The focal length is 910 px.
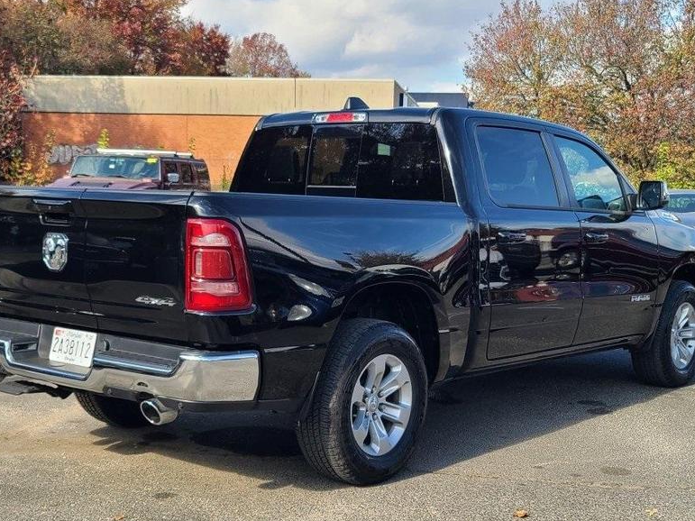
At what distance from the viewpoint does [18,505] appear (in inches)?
164

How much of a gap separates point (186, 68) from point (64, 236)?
4208 centimetres

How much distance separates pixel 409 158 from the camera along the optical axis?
5440 mm

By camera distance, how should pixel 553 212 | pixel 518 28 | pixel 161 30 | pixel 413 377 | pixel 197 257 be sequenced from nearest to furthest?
pixel 197 257
pixel 413 377
pixel 553 212
pixel 518 28
pixel 161 30

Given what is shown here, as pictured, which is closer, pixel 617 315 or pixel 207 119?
pixel 617 315

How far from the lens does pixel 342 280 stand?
440cm

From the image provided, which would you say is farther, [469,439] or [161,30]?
[161,30]

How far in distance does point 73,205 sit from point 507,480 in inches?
101

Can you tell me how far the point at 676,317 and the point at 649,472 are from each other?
2406 millimetres

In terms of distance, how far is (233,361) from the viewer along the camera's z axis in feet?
13.0

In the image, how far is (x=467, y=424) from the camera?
232 inches

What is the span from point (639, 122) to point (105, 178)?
14705 millimetres

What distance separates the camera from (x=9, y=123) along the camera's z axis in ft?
89.8

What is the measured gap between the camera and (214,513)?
414cm

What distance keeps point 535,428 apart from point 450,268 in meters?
1.47

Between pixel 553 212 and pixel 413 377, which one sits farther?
pixel 553 212

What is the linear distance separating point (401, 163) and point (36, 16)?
111 feet

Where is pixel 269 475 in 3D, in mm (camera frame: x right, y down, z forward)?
(-409, 1121, 4736)

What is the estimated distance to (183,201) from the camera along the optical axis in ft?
13.0

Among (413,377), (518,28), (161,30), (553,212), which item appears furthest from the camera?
(161,30)

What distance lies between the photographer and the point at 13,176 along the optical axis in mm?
30358

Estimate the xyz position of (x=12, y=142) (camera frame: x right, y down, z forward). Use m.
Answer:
(-10.18, -3.57, 27.62)

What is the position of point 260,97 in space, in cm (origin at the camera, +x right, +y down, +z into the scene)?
(-301, -566, 3190)
